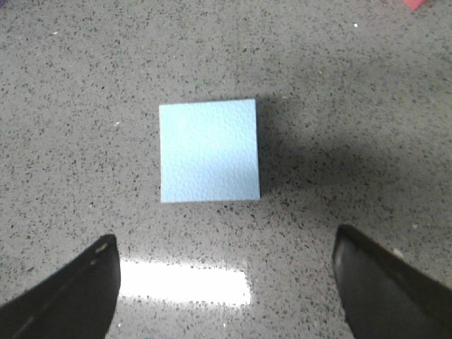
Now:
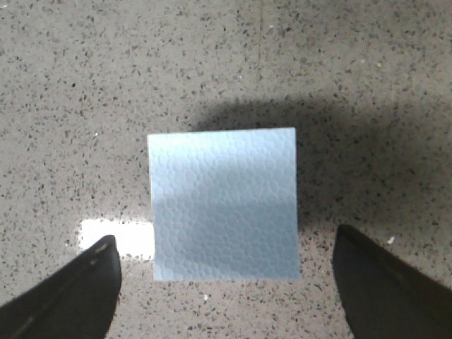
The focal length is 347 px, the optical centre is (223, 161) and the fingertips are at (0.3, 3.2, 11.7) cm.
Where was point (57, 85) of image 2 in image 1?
[91, 88]
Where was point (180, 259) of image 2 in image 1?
[179, 187]
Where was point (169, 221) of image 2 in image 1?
[172, 161]
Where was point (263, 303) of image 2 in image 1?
[241, 248]
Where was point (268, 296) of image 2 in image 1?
[245, 242]
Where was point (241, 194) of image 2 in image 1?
[220, 142]
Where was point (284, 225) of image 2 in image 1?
[248, 162]
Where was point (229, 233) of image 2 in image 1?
[212, 169]
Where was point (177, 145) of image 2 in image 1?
[178, 111]
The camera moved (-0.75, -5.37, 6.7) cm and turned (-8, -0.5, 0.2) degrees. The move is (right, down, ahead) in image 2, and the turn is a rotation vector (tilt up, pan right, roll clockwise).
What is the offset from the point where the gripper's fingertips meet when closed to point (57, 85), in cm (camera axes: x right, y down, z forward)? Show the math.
In image 1: (91, 88)
Lens distortion: small
Corrected for the turn = (91, 88) rotated by (8, 0.5, -0.2) degrees = (89, 36)
Shift in y = 36 − 85 = -49 px
Pixels from centre = 36 − 161 = -125 px
Depth = (focal length × move down − pixels from centre × move ahead) ÷ shift = (347 × (-5.37) − (-125) × 6.7) ÷ (-49) = (-1863.39 − (-837.5)) ÷ (-49) = -1025.89 ÷ (-49) = 20.9 cm
Right of the camera = (x − centre x) × depth ÷ focal length = (57 − 223) × 20.9 ÷ 347 = -10.0 cm
Down from the camera = (y − centre y) × depth ÷ focal length = (85 − 161) × 20.9 ÷ 347 = -4.6 cm
Offset = (right, down, depth) − fingertips = (-10.0, -4.6, 20.9) − (0.3, 3.2, 11.7) = (-10.3, -7.8, 9.2) cm
Would closing now pinch that exact spot? no
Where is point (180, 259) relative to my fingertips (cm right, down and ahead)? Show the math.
In image 1: (179, 187)
Lens distortion: small
Corrected for the turn = (179, 187) rotated by (8, 0.5, -0.2) degrees = (182, 139)
Shift in y = 139 − 259 = -120 px
Pixels from centre = 139 − 161 = -22 px
Depth = (focal length × move down − pixels from centre × move ahead) ÷ shift = (347 × (-5.37) − (-22) × 6.7) ÷ (-120) = (-1863.39 − (-147.4)) ÷ (-120) = -1715.99 ÷ (-120) = 14.3 cm
Right of the camera = (x − centre x) × depth ÷ focal length = (180 − 223) × 14.3 ÷ 347 = -1.8 cm
Down from the camera = (y − centre y) × depth ÷ focal length = (259 − 161) × 14.3 ÷ 347 = 4.0 cm
Offset = (right, down, depth) − fingertips = (-1.8, 4.0, 14.3) − (0.3, 3.2, 11.7) = (-2.1, 0.8, 2.6) cm
Would closing now pinch that exact spot? no
